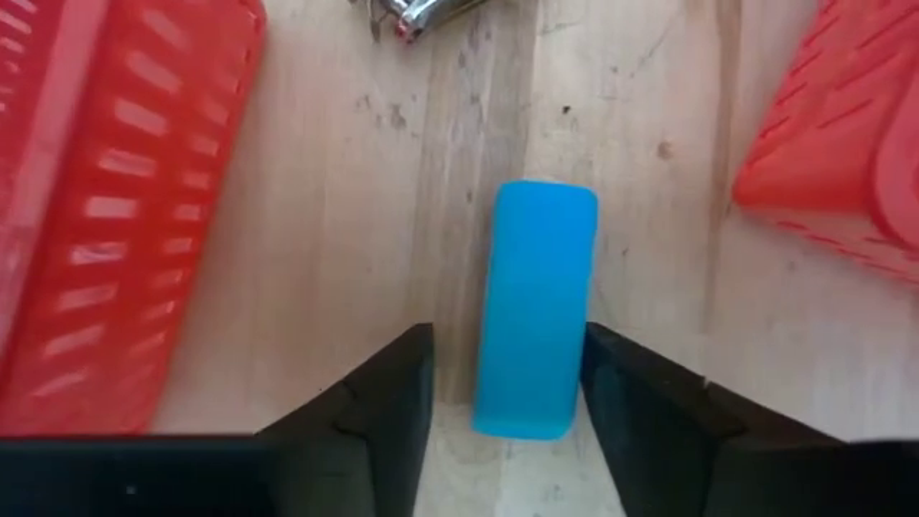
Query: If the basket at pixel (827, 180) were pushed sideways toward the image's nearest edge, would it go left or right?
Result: right
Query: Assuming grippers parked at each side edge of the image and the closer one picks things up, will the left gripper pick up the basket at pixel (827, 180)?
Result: no
